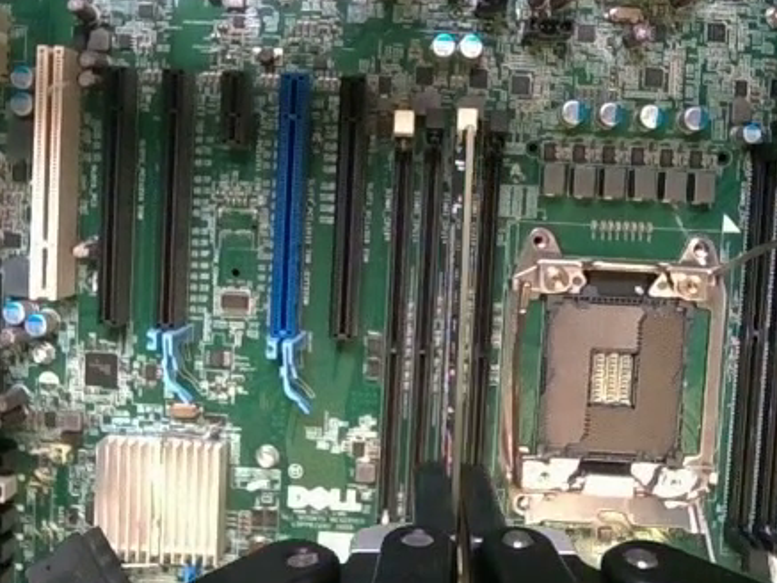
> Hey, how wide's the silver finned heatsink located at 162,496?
0.046 m.
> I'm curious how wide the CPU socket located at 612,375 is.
0.078 m.
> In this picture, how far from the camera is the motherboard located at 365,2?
0.245 m.
